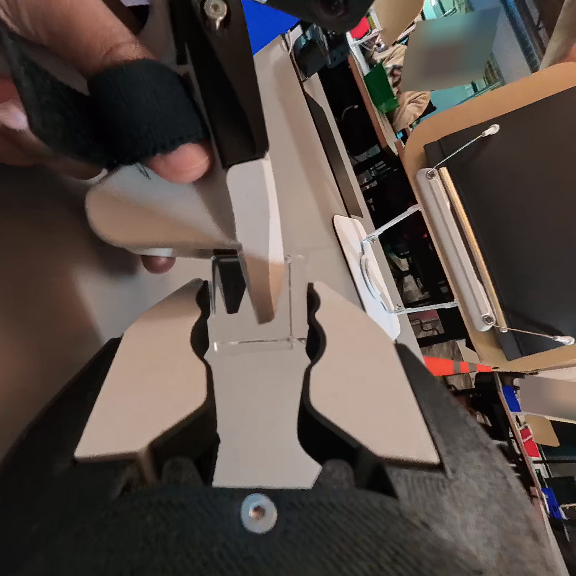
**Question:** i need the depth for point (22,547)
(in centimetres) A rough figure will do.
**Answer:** around 4 cm

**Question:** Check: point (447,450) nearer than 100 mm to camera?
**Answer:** yes

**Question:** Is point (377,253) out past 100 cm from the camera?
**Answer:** no

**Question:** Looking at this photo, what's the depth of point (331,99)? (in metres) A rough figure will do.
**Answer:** around 1.89 m

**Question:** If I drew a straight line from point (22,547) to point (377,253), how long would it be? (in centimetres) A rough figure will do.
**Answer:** around 66 cm

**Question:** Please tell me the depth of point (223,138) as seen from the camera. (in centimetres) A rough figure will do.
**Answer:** around 9 cm

